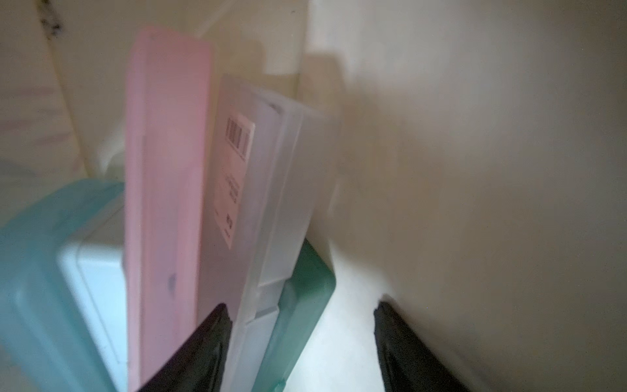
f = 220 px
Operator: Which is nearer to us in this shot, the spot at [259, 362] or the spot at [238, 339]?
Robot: the spot at [238, 339]
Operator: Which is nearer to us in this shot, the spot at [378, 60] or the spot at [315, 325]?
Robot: the spot at [378, 60]
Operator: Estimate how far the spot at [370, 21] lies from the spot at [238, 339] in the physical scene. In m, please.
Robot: 0.142 metres
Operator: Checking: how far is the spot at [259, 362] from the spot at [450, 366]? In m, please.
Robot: 0.108 metres
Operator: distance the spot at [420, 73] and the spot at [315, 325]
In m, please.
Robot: 0.127 metres
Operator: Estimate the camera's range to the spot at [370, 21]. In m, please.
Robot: 0.073 metres
